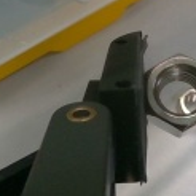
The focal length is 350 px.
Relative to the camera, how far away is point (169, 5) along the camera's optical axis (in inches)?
10.14

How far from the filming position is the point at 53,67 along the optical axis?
24.1 centimetres

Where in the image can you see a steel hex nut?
(182, 93)

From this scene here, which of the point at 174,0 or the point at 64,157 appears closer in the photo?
the point at 64,157

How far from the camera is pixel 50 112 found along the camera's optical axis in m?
0.225

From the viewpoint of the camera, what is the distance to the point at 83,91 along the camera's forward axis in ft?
0.755

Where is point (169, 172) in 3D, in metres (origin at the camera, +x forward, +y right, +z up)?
(0.197, 0.042, -0.043)

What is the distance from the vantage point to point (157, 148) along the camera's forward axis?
0.204m

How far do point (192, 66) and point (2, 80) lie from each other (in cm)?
16.4

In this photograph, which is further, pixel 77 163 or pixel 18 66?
pixel 18 66

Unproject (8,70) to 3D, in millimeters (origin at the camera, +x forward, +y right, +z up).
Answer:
(227, -54, 17)

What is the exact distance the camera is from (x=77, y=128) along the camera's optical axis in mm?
72

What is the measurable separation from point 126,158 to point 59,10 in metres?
0.157

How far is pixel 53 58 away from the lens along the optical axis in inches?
9.64

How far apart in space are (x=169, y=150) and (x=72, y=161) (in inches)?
5.88

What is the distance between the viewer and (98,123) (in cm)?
7.3

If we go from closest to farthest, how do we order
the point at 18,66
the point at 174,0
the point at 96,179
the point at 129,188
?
the point at 96,179 < the point at 129,188 < the point at 18,66 < the point at 174,0
